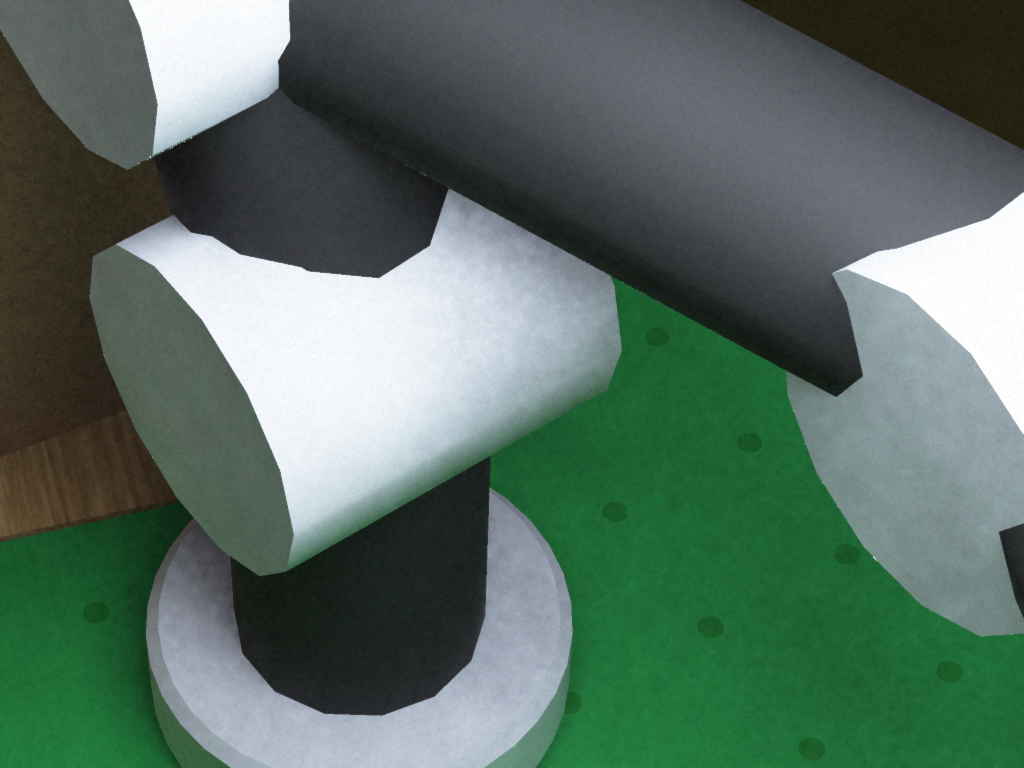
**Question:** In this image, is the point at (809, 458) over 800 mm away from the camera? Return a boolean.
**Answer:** true

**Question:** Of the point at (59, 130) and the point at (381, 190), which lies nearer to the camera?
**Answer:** the point at (381, 190)

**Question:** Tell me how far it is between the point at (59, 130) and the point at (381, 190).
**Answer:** 175 mm

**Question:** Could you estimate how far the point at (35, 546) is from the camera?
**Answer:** 1078 mm

